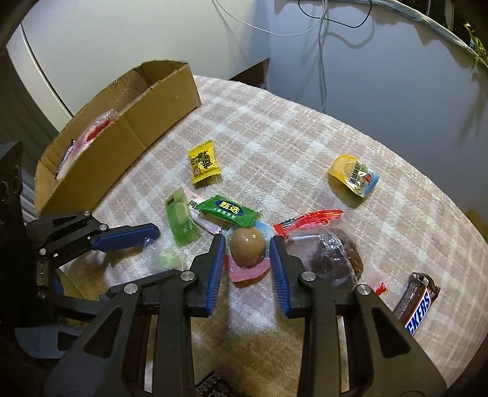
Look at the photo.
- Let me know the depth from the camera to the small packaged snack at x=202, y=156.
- 6.7 in
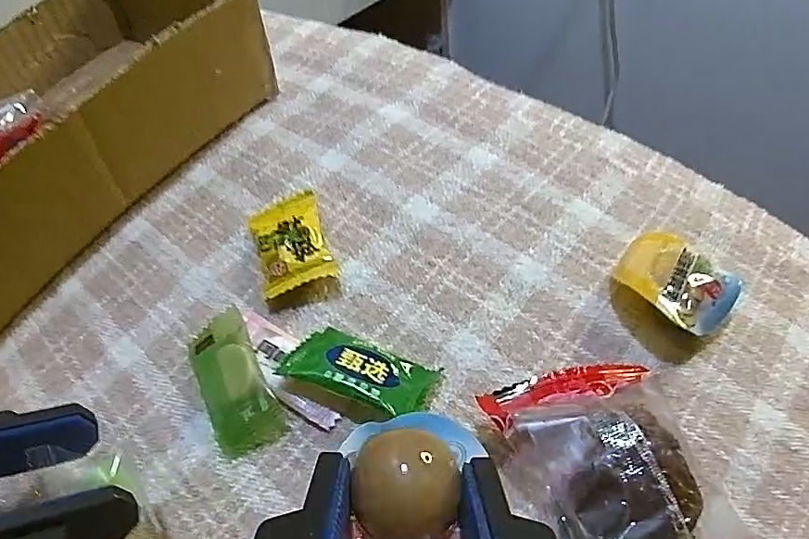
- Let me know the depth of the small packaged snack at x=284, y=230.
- 8.0 in
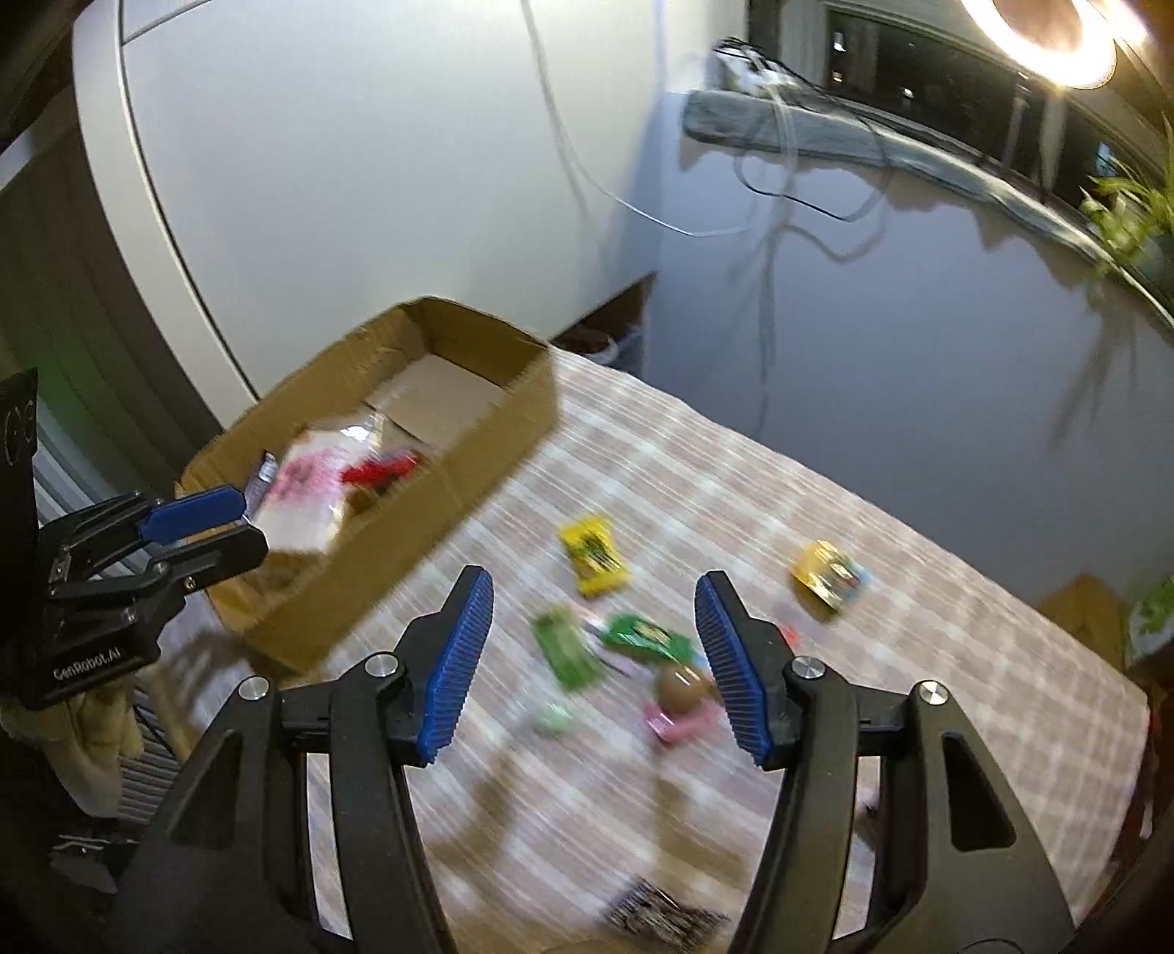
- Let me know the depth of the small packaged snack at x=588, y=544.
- 9.9 in
